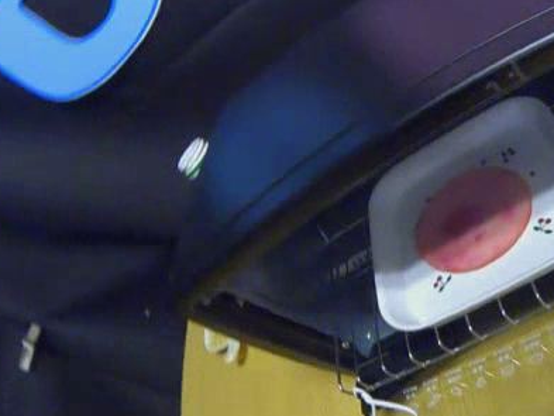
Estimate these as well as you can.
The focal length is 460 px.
I want the one farther from the camera, point (457, 380) or point (319, 155). Answer: Point (457, 380) sits farther back.
I want the one farther from the camera, point (543, 35) or point (282, 374). Answer: Point (282, 374) sits farther back.
I want the one farther from the camera, point (392, 389) or point (542, 28). Answer: Point (392, 389) sits farther back.
Based on this photo, what's the distance between point (319, 155) and point (392, 389)? Answer: Around 0.182 meters, point to point.
Guess how far point (224, 196) is from the lens. Answer: It's 0.230 meters away.
What is the true 3D distance from point (282, 374) to point (224, 196)? Answer: That's roughly 0.205 meters.
